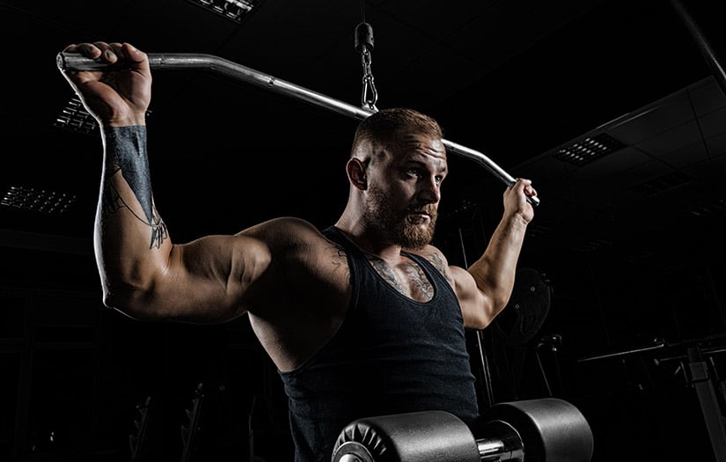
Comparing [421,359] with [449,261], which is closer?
[421,359]

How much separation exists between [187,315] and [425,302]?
23.4 inches

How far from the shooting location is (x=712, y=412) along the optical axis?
8.75ft

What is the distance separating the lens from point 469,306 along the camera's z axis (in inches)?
64.7

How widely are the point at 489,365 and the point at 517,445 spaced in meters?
3.22

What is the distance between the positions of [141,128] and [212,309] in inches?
15.4

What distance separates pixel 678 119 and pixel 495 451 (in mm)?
5152

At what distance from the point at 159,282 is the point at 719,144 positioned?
20.7ft

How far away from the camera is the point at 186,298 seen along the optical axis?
1.06m

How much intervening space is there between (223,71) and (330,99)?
11.3 inches

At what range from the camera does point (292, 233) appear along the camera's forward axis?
132 centimetres

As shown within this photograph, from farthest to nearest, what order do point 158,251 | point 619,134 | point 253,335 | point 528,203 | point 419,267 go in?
point 253,335 → point 619,134 → point 528,203 → point 419,267 → point 158,251

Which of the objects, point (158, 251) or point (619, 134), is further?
point (619, 134)

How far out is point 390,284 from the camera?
134cm

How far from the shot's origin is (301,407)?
1.21 m

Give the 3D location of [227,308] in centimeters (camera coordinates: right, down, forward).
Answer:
(-30, 17, 115)

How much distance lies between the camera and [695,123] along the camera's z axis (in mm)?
5164

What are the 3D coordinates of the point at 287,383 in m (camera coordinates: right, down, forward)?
(-0.18, 0.36, 1.25)

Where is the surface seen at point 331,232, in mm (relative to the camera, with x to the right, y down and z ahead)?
(-89, 5, 1484)

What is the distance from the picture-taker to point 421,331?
4.13 feet

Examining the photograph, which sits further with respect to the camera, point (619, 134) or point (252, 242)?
point (619, 134)

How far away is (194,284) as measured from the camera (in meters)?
1.08

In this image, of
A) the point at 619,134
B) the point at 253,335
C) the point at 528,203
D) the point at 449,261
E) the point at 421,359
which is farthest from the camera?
the point at 253,335
